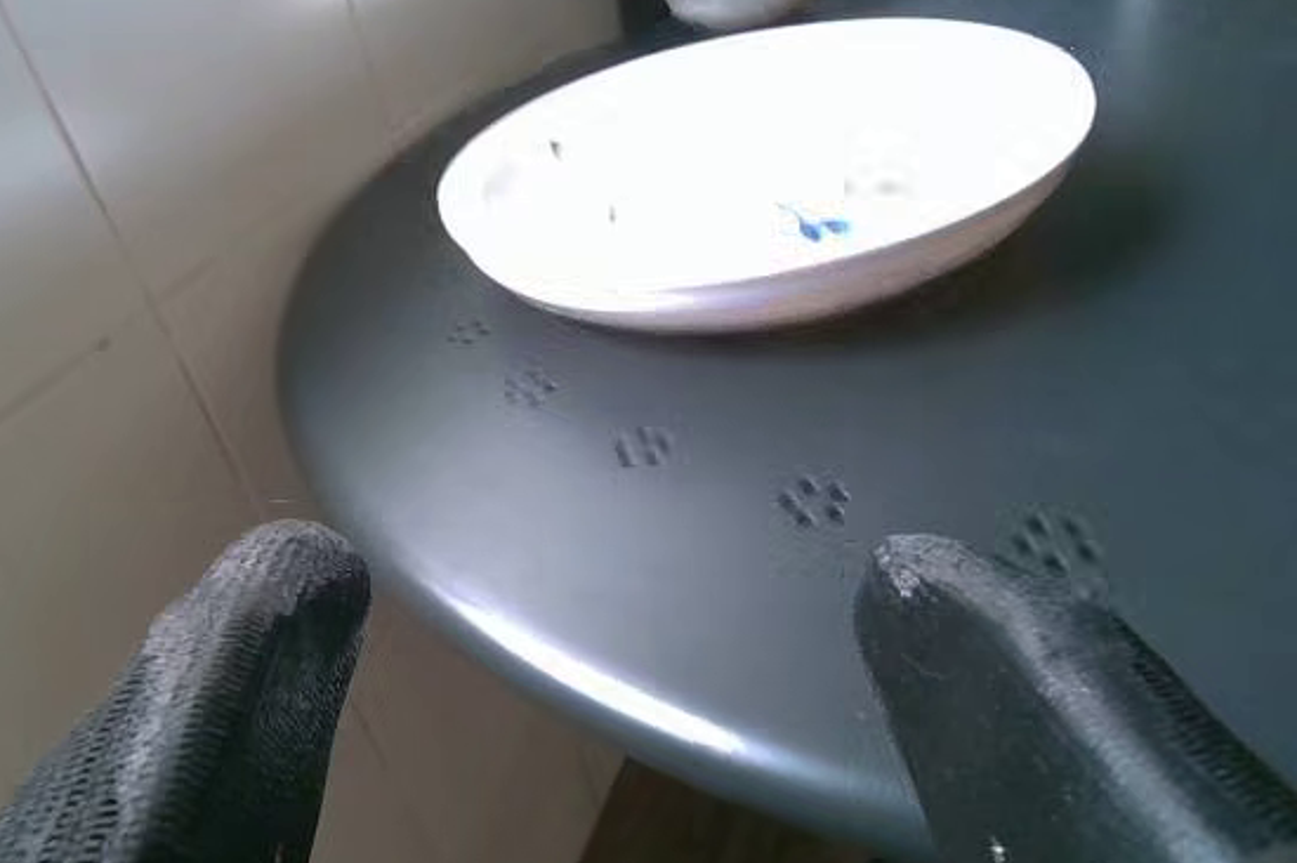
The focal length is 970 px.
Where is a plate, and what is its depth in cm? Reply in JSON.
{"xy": [779, 161], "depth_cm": 38.9}
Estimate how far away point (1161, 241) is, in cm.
29.5
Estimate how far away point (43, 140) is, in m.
0.372
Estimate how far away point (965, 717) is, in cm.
8.2
